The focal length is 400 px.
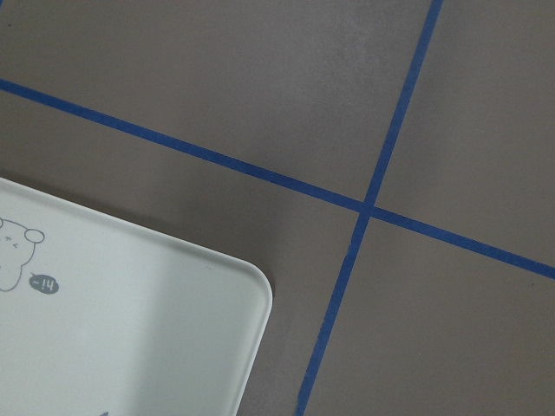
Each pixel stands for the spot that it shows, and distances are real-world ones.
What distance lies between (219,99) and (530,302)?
13.42 inches

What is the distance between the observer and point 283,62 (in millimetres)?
379

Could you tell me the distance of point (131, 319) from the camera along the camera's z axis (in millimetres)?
364

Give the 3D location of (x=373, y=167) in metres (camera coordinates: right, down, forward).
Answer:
(0.089, -0.036, 0.371)

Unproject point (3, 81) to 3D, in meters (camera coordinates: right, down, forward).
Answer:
(-0.262, -0.120, 0.382)

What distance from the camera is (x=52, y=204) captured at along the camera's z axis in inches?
14.60

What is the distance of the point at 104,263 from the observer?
367 millimetres

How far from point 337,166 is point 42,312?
303 millimetres

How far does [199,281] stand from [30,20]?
300mm

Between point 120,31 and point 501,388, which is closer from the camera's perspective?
point 501,388

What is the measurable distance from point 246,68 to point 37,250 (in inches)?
10.14

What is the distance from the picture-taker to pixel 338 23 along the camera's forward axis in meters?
0.38

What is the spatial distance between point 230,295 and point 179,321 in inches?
2.05

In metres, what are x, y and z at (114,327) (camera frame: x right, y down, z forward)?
(-0.148, 0.110, 0.364)

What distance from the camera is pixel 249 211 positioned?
37.1cm

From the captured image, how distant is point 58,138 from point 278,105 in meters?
0.21

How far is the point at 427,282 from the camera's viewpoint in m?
0.36

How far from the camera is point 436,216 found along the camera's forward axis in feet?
1.21

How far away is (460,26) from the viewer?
37.8cm
